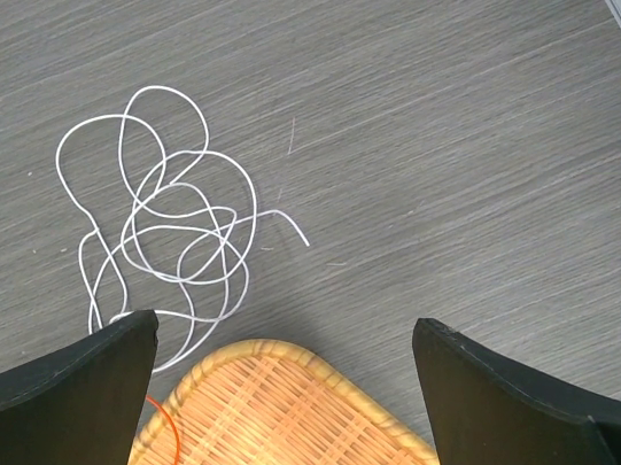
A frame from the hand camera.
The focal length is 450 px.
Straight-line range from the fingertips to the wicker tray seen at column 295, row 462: 15.5cm.
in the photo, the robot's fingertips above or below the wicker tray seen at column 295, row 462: Above.
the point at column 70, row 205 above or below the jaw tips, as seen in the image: Above.
